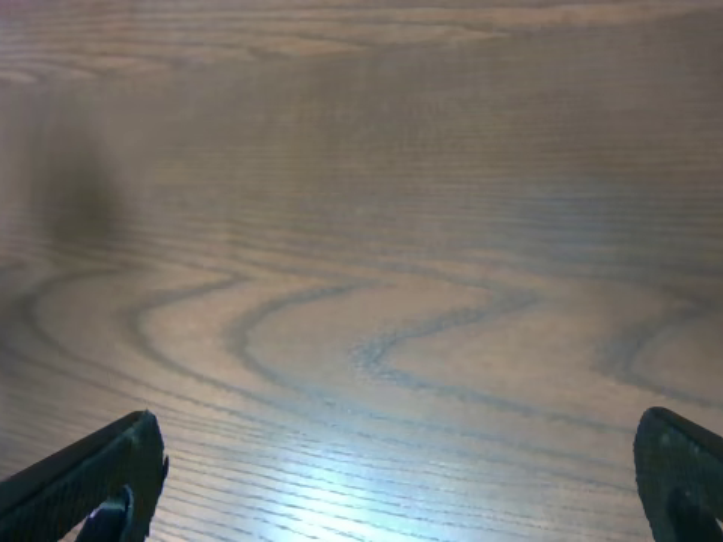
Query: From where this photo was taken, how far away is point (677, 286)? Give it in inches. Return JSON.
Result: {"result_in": 9.8}
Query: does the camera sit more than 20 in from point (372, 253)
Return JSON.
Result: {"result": false}
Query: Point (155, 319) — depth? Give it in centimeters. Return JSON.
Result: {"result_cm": 36.5}
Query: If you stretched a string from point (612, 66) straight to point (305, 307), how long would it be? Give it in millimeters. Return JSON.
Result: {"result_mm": 247}
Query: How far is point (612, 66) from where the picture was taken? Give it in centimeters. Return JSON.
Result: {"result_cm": 29.2}
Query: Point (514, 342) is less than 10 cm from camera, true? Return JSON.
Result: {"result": false}
